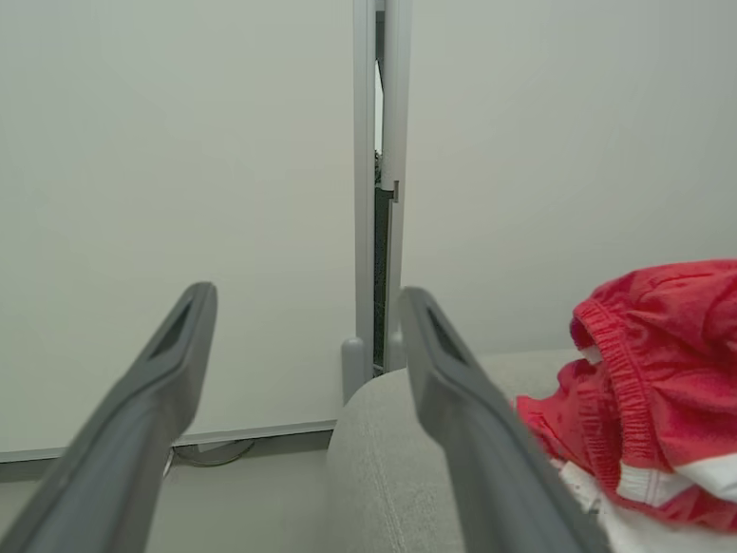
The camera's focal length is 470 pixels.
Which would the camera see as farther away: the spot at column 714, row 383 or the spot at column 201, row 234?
spot at column 201, row 234
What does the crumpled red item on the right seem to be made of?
It seems to be made of soft fabric.
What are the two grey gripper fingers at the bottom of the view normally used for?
They are normally used to grasp and hold objects.
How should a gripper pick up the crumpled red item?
Pinch a fold and lift gently.
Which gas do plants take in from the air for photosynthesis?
Carbon dioxide
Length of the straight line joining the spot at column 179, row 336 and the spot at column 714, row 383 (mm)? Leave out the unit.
281
